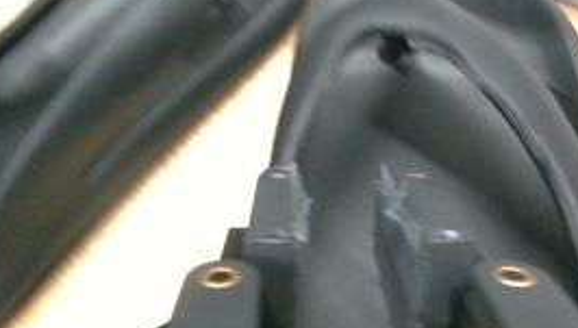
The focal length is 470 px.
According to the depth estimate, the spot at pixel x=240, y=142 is 21.0 cm from the camera.
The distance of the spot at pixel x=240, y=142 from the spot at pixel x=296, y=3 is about 7.4 cm.
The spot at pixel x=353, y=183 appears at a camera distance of 18.2 cm.
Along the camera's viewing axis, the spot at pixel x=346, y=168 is 18.6 cm out.
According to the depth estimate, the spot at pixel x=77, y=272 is 20.0 cm from the camera.
